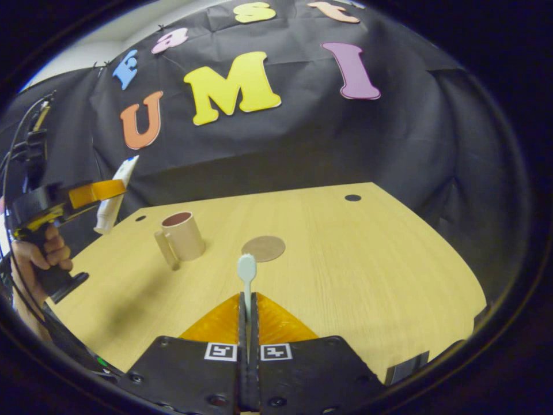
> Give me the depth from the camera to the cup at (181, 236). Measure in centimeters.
Approximately 34.3cm.
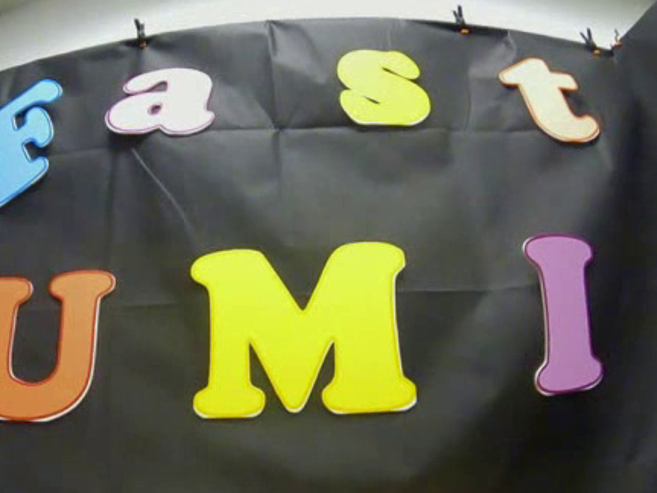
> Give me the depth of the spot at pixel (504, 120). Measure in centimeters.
Approximately 91.1cm.
